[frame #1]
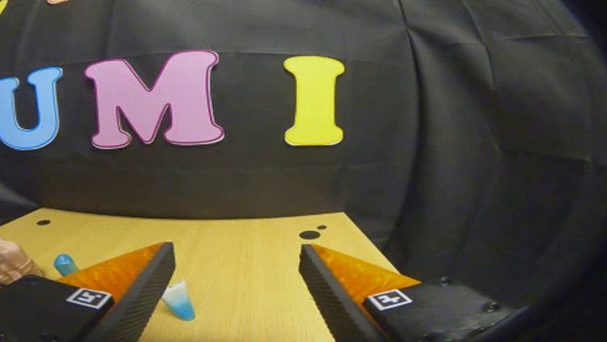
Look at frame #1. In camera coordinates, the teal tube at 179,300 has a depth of 27.5 cm.
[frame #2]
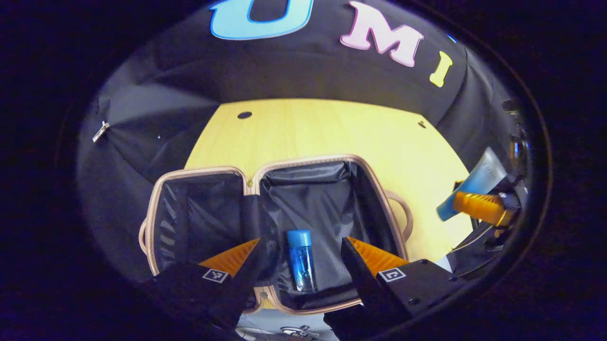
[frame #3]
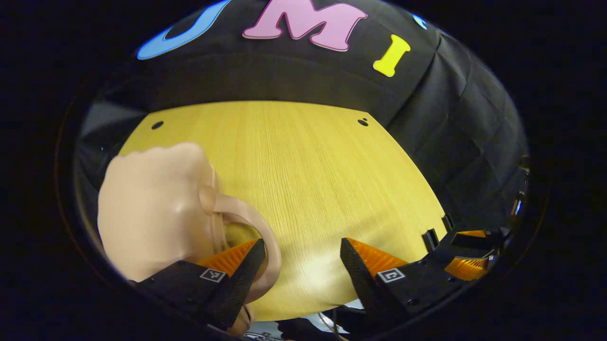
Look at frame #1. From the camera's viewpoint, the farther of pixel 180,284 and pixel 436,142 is pixel 436,142.
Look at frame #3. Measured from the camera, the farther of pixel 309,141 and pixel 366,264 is pixel 309,141.
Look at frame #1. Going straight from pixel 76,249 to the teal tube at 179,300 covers 44.8 cm.
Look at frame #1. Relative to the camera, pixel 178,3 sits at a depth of 43.5 cm.
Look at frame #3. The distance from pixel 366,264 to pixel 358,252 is 2.0 cm.
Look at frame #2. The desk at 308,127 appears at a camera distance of 48.4 cm.
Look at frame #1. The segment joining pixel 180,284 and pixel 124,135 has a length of 48.9 cm.
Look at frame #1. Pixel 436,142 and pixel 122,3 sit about 108.2 cm from each other.
